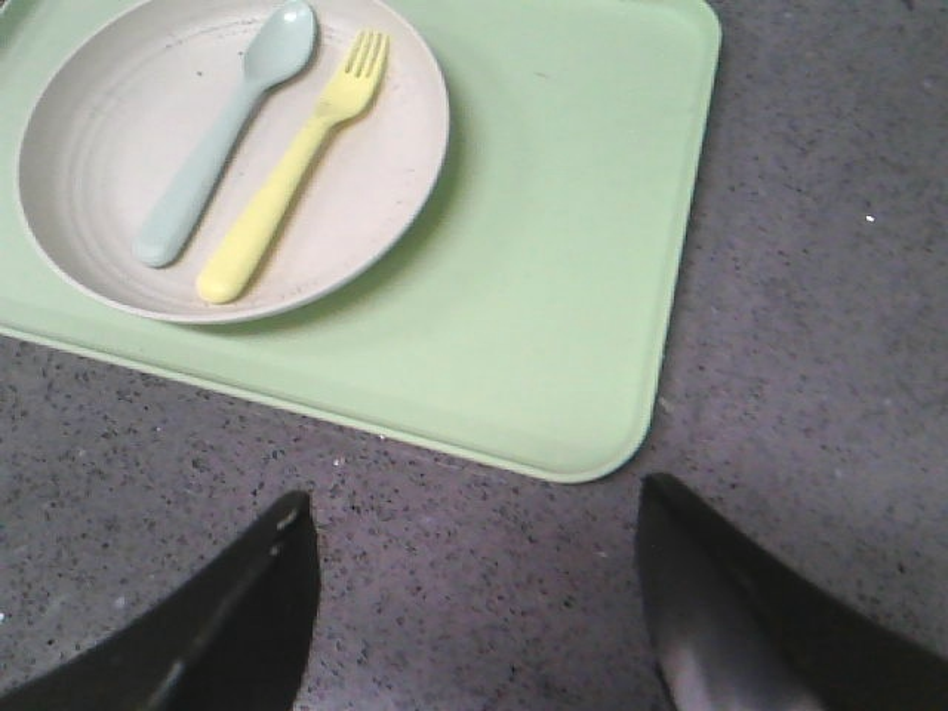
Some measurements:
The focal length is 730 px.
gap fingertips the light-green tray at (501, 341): 199 mm
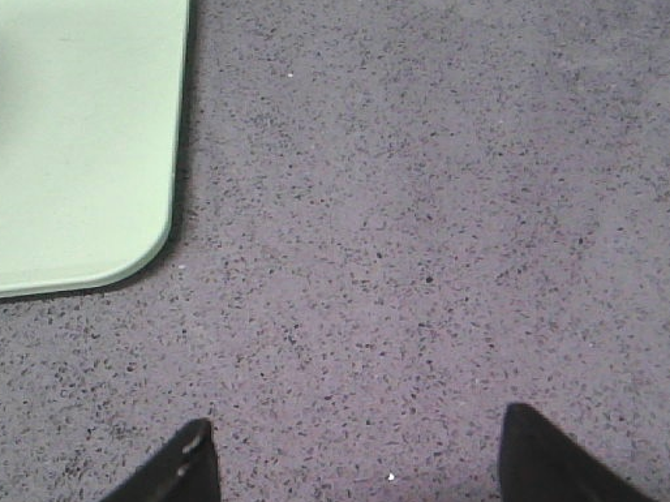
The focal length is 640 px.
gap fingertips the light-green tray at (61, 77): 361 mm
